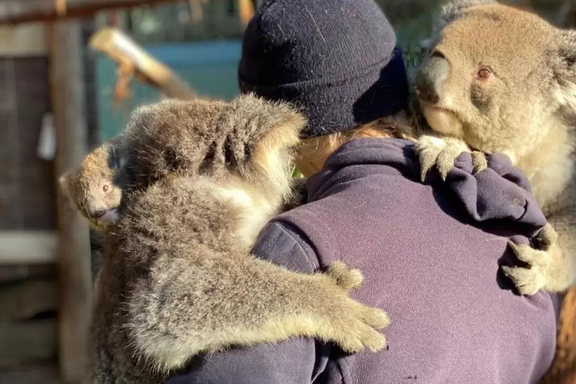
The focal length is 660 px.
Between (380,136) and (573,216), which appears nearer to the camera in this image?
(380,136)

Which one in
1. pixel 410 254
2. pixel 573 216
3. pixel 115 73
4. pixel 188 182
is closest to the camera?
pixel 410 254

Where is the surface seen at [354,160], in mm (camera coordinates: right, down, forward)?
(125, -59, 1242)

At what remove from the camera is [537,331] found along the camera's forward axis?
4.34ft

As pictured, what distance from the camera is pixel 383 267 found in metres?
1.13

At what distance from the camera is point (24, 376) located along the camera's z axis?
5.25m

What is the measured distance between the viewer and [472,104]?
1.64 meters

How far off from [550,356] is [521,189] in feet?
1.50

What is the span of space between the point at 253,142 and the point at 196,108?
167 mm

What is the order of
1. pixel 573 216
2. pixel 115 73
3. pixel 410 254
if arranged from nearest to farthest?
pixel 410 254, pixel 573 216, pixel 115 73

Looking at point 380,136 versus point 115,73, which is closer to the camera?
point 380,136

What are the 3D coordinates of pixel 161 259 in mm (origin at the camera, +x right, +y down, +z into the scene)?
(-239, 128, 1247)

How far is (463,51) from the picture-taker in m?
1.64

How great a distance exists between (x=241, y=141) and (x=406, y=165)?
33cm

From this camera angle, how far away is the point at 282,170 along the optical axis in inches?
54.4

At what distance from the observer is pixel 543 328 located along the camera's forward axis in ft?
4.45

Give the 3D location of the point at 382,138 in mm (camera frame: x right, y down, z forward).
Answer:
(192, -108, 1333)

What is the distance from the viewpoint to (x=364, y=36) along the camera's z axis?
149 cm

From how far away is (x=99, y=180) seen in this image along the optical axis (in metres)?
1.47

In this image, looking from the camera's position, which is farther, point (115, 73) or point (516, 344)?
point (115, 73)

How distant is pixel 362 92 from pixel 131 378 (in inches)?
30.9

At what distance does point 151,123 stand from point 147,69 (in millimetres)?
2491

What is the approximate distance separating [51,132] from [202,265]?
4.07 metres
